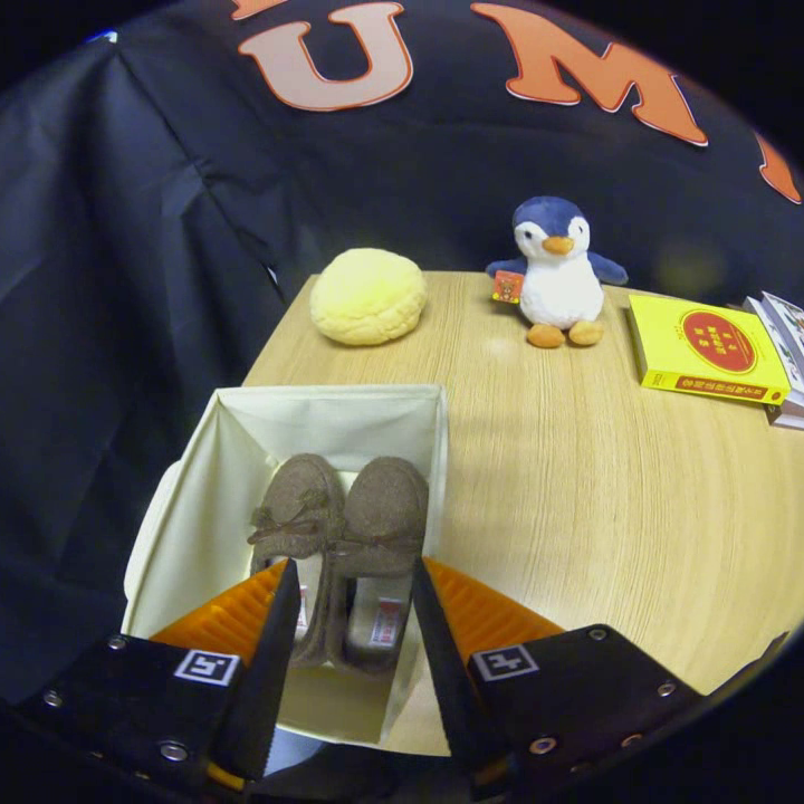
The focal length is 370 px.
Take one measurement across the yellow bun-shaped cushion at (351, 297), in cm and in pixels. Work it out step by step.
Physical span ≈ 16.1 cm
Endpoints: (309, 297), (428, 297)
Span in pixels = 428 - 309 = 119 px
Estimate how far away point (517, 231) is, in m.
0.371
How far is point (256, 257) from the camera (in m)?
0.811
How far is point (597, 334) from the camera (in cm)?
41.0
